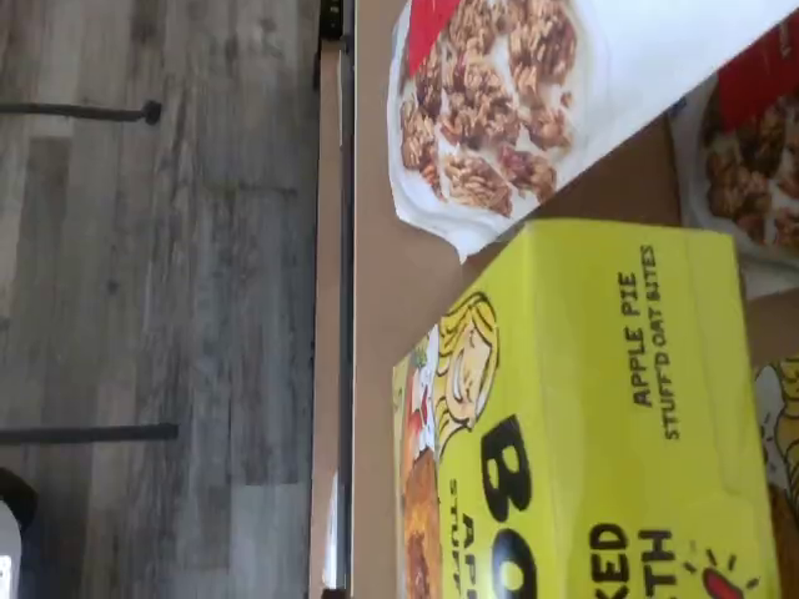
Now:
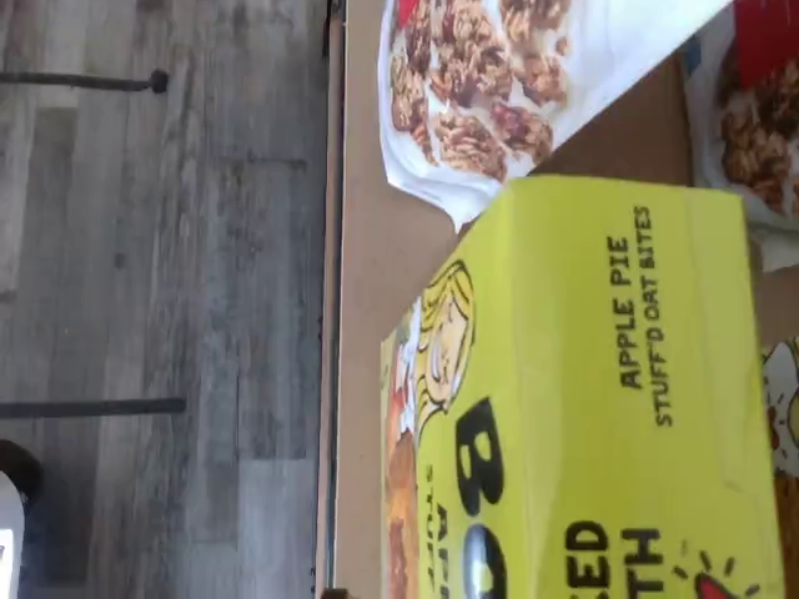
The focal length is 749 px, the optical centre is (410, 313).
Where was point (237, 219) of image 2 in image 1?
[230, 246]
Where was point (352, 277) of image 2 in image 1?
[364, 305]
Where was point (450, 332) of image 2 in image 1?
[472, 357]
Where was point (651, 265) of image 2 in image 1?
[656, 297]
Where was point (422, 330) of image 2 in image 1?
[441, 355]
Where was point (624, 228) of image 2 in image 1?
[632, 265]
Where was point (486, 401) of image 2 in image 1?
[512, 418]
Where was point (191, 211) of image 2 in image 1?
[184, 238]
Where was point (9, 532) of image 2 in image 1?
[7, 558]
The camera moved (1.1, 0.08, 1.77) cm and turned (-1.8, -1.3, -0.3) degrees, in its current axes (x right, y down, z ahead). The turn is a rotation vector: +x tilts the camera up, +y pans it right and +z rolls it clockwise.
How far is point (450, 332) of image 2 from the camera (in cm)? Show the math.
Match in image 1: (472, 357)
Lens distortion: small
With the camera's turn undone = (472, 357) rotated by (1.8, 1.3, 0.3) degrees = (489, 334)
Parallax in x = 489 - 450 = 39 px
Pixels from centre = 489 - 410 = 79 px
Depth = (focal length × move right - pixels from centre × move ahead) / parallax = (749 × 1.1 - 79 × 1.77) / 39 = (823.9 - 139.83) / 39 = 684.07 / 39 = 17.5 cm
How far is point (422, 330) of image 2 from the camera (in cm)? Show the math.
Match in image 1: (441, 355)
Lens distortion: small
With the camera's turn undone = (441, 355) rotated by (1.8, 1.3, 0.3) degrees = (458, 332)
Parallax in x = 458 - 422 = 36 px
Pixels from centre = 458 - 410 = 48 px
Depth = (focal length × move right - pixels from centre × move ahead) / parallax = (749 × 1.1 - 48 × 1.77) / 36 = (823.9 - 84.96) / 36 = 738.94 / 36 = 20.5 cm
